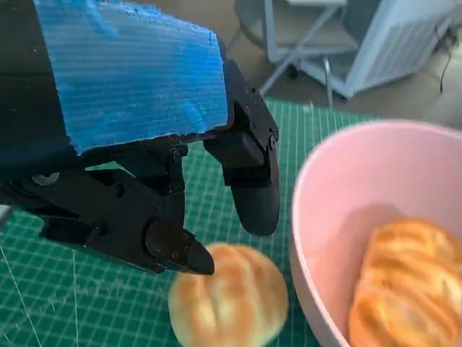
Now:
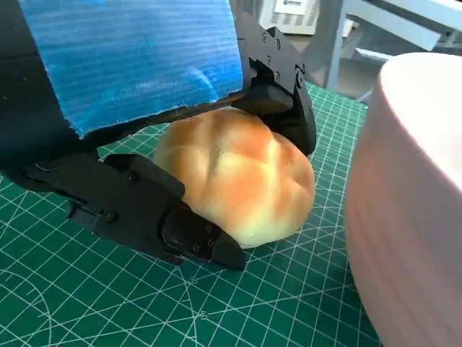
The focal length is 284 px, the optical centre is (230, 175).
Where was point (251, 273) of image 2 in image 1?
hidden
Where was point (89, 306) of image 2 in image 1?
out of view
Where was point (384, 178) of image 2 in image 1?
[302, 292]
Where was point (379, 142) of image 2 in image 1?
[297, 270]
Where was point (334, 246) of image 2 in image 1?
hidden
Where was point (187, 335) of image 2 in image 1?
out of view
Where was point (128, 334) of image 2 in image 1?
out of view
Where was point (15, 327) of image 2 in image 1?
out of view
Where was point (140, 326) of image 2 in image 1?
out of view
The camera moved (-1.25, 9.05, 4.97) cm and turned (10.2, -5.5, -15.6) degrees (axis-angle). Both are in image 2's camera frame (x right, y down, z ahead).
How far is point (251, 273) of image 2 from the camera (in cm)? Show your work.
Same point in image 1: hidden, so can't triangulate
Depth ≈ 13.4 cm
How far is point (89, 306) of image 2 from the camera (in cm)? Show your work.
Same point in image 1: out of view, so can't triangulate
Depth ≈ 10.9 cm
